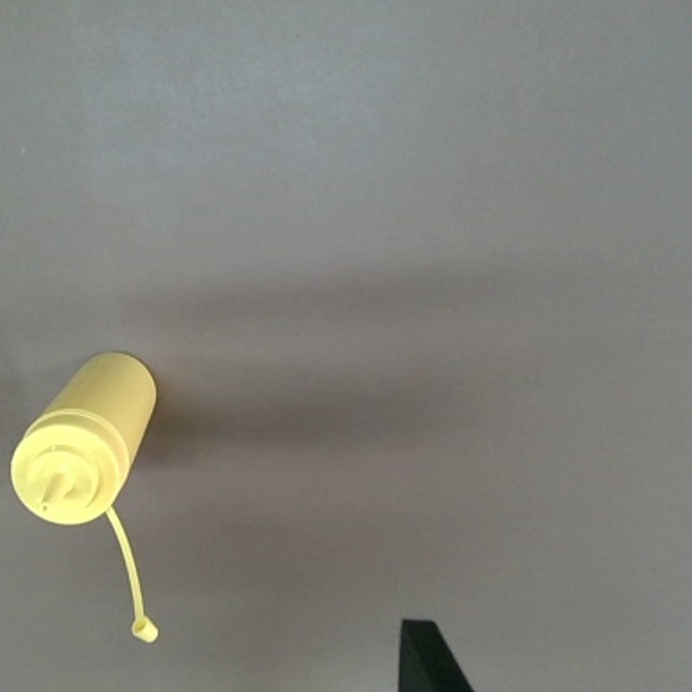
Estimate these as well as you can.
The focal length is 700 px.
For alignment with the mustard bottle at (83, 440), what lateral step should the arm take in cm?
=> 8 centimeters to the left
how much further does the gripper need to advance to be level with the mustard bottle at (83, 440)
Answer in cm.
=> roughly 23 centimeters
